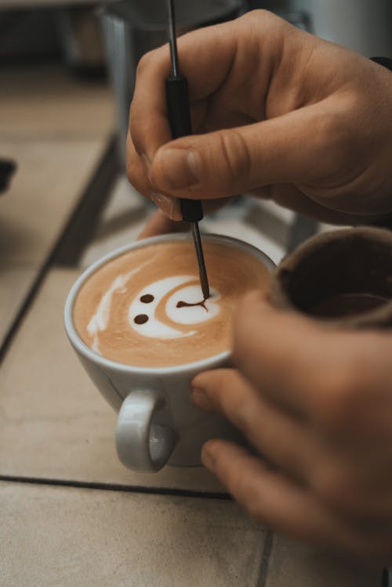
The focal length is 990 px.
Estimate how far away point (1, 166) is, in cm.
60.9
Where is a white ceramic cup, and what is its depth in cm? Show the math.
Position in the image: (156, 389)
Edge pixels: (144, 241), (161, 466)
Span in the image = √((161 - 144)² + (466 - 241)²) = 226 px
True span ≈ 9.4 cm
Distance from the camera = focal length · true span / span in the image = 990 · 9.4 / 226 = 41.2 cm
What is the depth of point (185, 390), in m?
0.404
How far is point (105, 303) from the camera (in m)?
0.454
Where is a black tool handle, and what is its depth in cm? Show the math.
Position in the image: (179, 131)
Edge pixels: (175, 77), (192, 221)
Span in the image = √((192 - 175)² + (221 - 77)²) = 145 px
True span ≈ 6.4 cm
Distance from the camera = focal length · true span / span in the image = 990 · 6.4 / 145 = 43.7 cm
